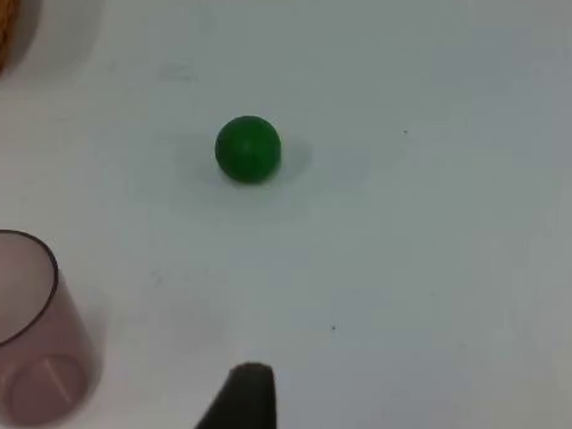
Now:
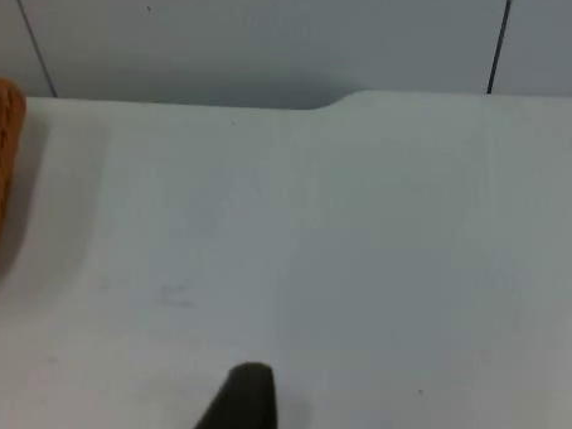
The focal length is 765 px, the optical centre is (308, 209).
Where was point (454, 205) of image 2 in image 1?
[434, 0]
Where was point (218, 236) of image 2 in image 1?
[216, 28]
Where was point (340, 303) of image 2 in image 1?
[331, 72]
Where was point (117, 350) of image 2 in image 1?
[126, 109]
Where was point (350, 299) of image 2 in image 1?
[340, 69]
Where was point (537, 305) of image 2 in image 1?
[511, 68]
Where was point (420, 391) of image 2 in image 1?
[404, 130]
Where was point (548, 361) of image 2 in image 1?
[521, 106]
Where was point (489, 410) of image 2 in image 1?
[467, 141]
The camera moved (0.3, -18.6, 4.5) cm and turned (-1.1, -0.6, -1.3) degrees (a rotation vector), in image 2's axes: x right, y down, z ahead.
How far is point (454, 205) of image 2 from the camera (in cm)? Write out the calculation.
Match in image 1: (434, 0)
Lens distortion: small
With the camera's turn undone = (434, 0) rotated by (1.1, 0.6, 1.3) degrees = (448, -13)
Parallax in y = -13 - 205 = -218 px
Pixels from centre = -13 - 209 = -222 px
Depth = (focal length * move down - pixels from centre * move ahead) / parallax = (765 * (-18.6) - (-222) * 4.5) / (-218) = (-14229 - (-999)) / (-218) = -13230 / (-218) = 60.7 cm
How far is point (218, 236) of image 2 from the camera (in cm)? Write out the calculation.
Match in image 1: (216, 28)
Lens distortion: small
With the camera's turn undone = (216, 28) rotated by (1.1, 0.6, 1.3) degrees = (228, 11)
Parallax in y = 11 - 236 = -225 px
Pixels from centre = 11 - 209 = -198 px
Depth = (focal length * move down - pixels from centre * move ahead) / parallax = (765 * (-18.6) - (-198) * 4.5) / (-225) = (-14229 - (-891)) / (-225) = -13338 / (-225) = 59.3 cm
